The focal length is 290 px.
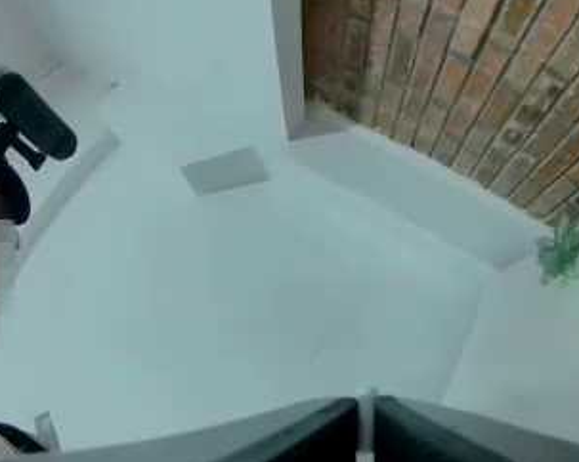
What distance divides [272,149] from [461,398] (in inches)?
29.85

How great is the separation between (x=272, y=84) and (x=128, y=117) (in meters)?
0.619

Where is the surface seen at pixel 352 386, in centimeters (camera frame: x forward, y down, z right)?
(62.7, 37.9, 13.9)

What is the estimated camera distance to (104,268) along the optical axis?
2.881 feet

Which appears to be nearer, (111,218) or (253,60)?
(253,60)

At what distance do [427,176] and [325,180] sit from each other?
0.885ft

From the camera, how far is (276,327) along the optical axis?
72.2 centimetres

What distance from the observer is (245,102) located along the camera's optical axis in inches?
29.65

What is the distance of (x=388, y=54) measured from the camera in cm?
55.4

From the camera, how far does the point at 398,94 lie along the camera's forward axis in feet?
2.027

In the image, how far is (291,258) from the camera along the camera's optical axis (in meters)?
0.800

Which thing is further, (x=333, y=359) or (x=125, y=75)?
(x=125, y=75)

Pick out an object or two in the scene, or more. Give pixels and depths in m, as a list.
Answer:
- tape (367, 432): 0.092 m

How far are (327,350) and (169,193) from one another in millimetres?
703

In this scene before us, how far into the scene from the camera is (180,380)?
697 millimetres

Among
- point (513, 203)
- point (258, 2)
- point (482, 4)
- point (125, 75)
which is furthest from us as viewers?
point (125, 75)

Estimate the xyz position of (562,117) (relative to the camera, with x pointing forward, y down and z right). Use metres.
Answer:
(0.375, -0.238, 0.498)

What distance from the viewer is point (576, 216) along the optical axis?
1.596 ft
